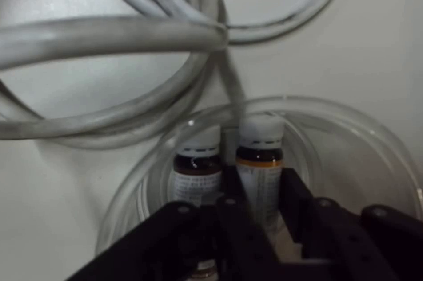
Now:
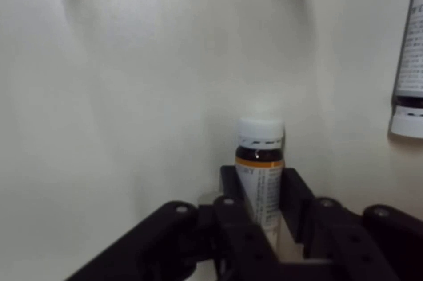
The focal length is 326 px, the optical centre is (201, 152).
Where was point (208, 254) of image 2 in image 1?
on the gripper
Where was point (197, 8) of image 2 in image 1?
hidden
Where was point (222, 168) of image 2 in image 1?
on the gripper
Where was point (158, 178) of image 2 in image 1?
out of view
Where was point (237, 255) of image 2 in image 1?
on the gripper
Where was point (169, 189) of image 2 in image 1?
out of view
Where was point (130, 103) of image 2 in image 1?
out of view
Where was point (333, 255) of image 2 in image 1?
on the gripper
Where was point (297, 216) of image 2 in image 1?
on the gripper
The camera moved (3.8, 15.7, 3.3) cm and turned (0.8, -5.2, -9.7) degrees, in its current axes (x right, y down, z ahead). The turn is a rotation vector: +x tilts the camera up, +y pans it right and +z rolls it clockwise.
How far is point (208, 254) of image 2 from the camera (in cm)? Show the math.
Match in image 1: it moves with the camera, so can't triangulate
Depth: about 12.3 cm
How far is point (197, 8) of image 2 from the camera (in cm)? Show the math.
Match in image 1: hidden, so can't triangulate
Depth: about 16.2 cm
